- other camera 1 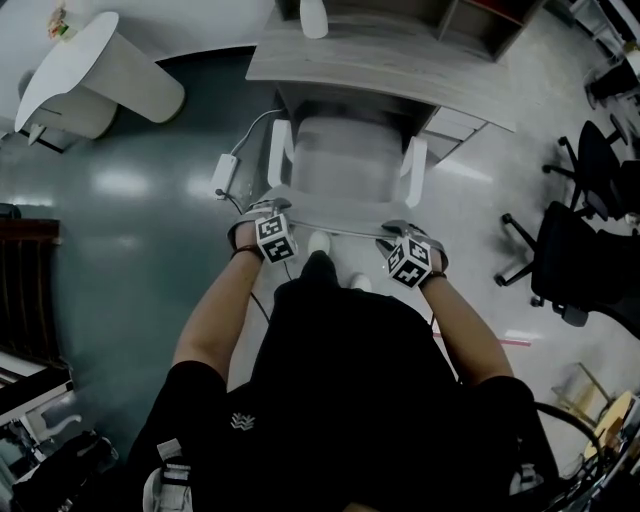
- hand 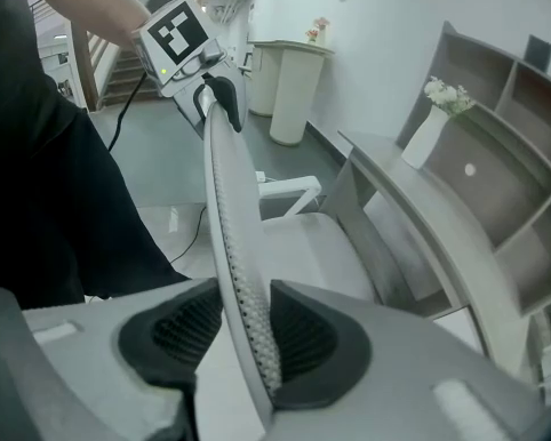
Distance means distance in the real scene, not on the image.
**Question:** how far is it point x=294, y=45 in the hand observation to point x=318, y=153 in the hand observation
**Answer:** Approx. 81.9 centimetres.

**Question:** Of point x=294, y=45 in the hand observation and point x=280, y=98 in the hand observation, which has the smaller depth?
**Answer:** Point x=294, y=45 in the hand observation.

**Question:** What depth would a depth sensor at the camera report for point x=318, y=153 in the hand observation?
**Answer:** Approx. 134.4 centimetres.

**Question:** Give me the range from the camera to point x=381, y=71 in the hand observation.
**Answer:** Approx. 75.8 centimetres.

